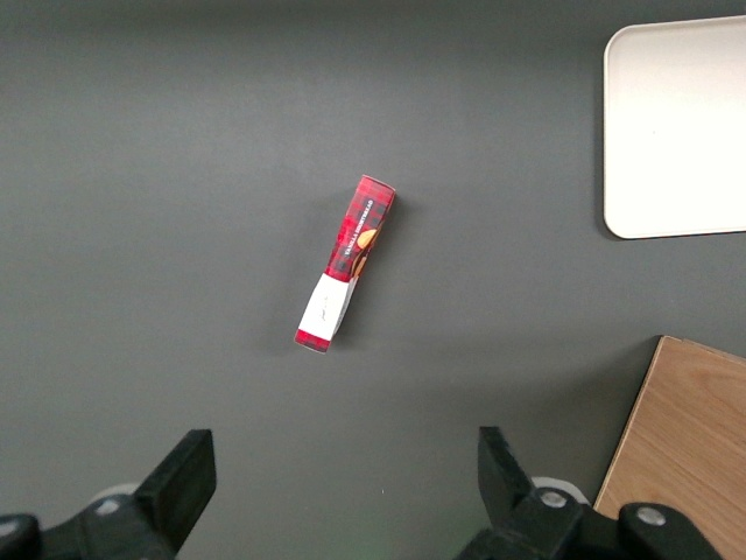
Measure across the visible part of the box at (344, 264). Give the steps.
Real size ≈ 21.3 cm
Edge pixels: (308, 348), (380, 182)
Apparent size = sqrt((380 - 308)^2 + (348 - 182)^2) = 181 px
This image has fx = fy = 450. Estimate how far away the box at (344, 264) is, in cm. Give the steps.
Depth = focal length * real size / apparent size = 450 * 21.3 / 181 = 53.0 cm
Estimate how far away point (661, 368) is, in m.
0.600
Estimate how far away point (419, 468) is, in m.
0.659
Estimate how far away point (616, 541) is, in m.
0.096
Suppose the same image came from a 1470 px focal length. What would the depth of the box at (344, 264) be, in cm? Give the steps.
Depth = focal length * real size / apparent size = 1470 * 21.3 / 181 = 173.0 cm
